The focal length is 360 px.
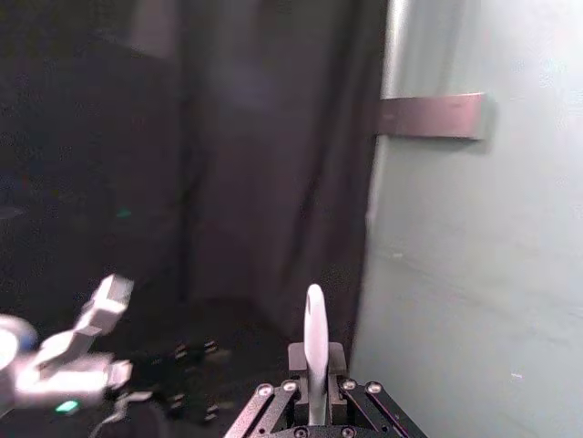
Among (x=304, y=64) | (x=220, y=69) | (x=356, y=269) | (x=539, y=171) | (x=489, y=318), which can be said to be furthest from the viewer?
(x=356, y=269)

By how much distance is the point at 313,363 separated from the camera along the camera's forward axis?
0.471 feet

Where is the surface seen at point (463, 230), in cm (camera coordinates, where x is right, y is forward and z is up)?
(37.3, 77.3, -2.3)

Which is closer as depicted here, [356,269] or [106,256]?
[106,256]

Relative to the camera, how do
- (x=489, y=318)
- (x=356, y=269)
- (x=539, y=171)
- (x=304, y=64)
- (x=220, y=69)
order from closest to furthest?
1. (x=539, y=171)
2. (x=489, y=318)
3. (x=220, y=69)
4. (x=304, y=64)
5. (x=356, y=269)

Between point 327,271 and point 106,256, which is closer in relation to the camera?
point 106,256

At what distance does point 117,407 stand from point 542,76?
0.839 meters

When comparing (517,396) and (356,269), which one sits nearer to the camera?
(517,396)

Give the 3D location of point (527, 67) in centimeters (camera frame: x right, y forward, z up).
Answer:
(44.0, 66.0, 28.4)

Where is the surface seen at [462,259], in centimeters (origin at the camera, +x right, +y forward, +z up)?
(37.2, 77.6, -8.6)

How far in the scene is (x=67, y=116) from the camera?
0.706m

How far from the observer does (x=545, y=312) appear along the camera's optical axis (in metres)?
0.648

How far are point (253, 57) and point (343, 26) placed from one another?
234mm

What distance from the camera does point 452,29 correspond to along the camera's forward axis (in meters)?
0.775

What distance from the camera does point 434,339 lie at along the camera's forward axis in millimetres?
831

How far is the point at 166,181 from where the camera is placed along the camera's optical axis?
0.822m

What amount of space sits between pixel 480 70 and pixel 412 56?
0.602 ft

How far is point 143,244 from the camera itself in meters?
0.840

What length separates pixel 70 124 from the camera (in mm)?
712

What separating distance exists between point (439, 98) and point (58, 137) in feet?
2.595

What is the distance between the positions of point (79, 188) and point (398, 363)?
85.9 cm

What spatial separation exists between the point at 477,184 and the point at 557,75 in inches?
9.06

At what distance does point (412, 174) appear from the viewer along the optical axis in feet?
2.877
